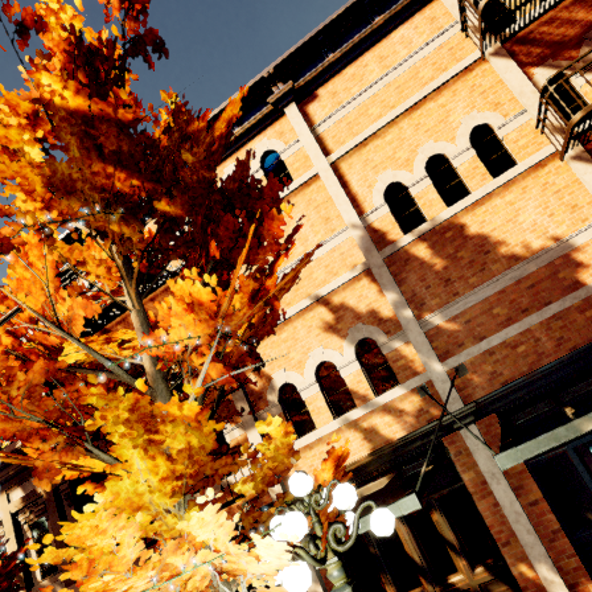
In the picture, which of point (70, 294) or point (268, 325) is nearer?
point (70, 294)

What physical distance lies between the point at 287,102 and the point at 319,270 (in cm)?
399

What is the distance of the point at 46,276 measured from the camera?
15.4ft

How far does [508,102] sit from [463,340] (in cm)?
463

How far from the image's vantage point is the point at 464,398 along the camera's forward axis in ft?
23.9

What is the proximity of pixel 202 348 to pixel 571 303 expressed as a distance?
601 cm

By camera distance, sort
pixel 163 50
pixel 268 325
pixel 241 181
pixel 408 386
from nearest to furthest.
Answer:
pixel 163 50 < pixel 241 181 < pixel 268 325 < pixel 408 386

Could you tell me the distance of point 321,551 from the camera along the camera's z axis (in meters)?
3.83

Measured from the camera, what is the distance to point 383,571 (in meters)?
7.63

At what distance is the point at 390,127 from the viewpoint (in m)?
8.75

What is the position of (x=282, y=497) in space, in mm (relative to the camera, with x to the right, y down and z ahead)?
(-128, 2174, 4580)

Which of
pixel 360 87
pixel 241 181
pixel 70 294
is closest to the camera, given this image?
pixel 70 294

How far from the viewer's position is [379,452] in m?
7.68

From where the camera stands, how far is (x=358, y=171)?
29.3 ft

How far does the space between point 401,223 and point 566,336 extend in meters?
3.72

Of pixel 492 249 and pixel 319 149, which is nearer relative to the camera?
pixel 492 249

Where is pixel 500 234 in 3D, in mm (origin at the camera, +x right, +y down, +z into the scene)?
(3784, -1139, 7422)

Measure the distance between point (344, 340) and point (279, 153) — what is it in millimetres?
4585

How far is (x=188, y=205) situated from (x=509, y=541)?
7.23 meters

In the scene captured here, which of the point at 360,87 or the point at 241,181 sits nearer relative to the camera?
the point at 241,181

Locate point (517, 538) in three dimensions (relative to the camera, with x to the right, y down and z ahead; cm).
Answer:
(370, 404, 659)

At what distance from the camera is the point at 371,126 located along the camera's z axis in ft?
29.1

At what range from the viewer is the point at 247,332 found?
21.8 ft
